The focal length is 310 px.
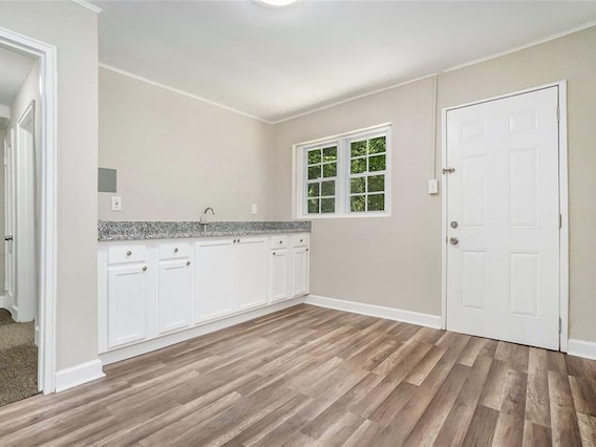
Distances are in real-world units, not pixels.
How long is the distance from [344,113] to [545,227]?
2.30 m

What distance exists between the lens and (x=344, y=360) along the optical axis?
2.25 m

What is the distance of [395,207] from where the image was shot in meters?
3.22

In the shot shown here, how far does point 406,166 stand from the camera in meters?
3.14

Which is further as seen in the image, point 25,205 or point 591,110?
point 25,205

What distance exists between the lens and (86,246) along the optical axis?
6.39 ft

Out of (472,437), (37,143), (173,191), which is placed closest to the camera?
(472,437)

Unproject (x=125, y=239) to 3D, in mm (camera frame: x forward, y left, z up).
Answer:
(2190, 1233, -116)

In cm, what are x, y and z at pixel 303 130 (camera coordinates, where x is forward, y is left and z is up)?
(406, -8, 124)

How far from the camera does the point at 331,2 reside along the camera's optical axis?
2.00 metres

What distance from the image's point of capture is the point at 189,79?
10.0ft

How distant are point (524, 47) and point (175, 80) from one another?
3.14 meters

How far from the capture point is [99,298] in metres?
2.07

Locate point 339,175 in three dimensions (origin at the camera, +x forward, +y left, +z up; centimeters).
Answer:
(377, -51, 59)

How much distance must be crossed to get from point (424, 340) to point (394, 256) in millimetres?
890

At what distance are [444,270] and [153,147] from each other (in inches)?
122

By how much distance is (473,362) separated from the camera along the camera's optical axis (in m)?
2.21

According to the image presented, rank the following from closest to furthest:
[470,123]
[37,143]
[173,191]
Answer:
[37,143]
[470,123]
[173,191]

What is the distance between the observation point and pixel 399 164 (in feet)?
10.5

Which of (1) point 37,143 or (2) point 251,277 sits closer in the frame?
(1) point 37,143

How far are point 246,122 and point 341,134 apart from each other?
1.30m

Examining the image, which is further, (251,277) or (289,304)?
(289,304)

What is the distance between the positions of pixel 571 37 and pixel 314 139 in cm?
250
